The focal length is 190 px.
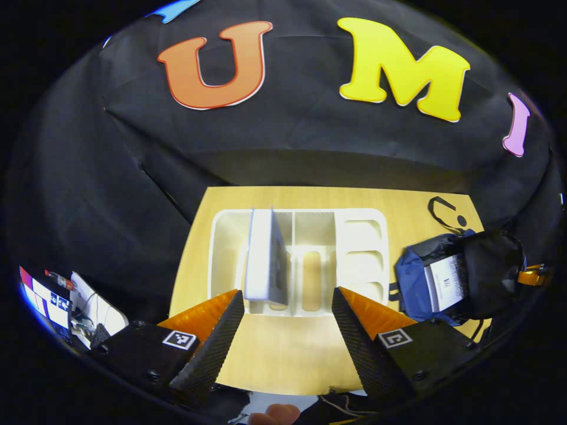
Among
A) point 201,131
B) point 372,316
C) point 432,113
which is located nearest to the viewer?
point 372,316

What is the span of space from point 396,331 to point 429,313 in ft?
1.697

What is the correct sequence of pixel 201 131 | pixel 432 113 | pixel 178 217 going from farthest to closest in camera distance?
1. pixel 178 217
2. pixel 201 131
3. pixel 432 113

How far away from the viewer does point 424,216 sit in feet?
1.808

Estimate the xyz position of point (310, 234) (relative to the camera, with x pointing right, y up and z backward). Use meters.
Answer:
(0.069, -0.063, -0.469)

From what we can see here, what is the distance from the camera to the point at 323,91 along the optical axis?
0.339m

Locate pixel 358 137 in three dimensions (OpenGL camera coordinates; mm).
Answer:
(199, 229, -443)

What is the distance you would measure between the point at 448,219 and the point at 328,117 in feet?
2.052

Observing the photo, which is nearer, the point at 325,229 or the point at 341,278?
the point at 341,278

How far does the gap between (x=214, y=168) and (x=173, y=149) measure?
17.2 centimetres

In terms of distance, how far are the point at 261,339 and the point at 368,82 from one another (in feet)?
2.503

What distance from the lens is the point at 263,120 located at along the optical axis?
1.412ft

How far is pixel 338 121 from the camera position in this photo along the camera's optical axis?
0.410m

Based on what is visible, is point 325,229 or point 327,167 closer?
point 325,229

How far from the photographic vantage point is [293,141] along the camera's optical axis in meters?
0.489

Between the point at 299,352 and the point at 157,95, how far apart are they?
2.876ft

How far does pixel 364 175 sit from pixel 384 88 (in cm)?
34.5

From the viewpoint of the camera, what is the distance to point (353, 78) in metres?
0.290

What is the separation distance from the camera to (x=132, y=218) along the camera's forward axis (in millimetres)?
643

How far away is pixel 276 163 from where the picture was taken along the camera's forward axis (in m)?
0.582

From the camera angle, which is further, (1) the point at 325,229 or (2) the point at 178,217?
(2) the point at 178,217

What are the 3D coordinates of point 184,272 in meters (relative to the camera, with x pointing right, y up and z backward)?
(-0.335, -0.227, -0.546)

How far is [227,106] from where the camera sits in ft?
1.289
